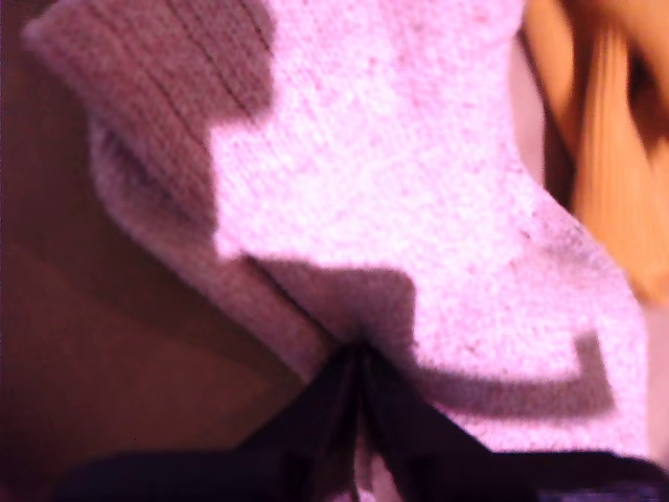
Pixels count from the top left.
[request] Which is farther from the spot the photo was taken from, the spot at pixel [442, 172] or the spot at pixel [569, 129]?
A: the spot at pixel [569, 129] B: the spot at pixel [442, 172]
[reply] A
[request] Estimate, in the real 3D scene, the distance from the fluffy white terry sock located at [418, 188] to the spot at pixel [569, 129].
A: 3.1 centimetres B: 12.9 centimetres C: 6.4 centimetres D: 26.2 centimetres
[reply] C
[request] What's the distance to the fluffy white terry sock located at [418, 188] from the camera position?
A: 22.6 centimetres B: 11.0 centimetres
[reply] B
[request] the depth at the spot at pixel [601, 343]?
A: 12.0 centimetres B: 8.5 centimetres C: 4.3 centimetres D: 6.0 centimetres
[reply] A
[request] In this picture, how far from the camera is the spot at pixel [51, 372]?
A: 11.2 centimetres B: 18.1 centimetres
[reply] A
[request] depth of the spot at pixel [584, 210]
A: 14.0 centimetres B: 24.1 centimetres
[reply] A
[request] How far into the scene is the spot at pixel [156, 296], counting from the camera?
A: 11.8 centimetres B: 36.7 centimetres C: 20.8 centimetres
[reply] A
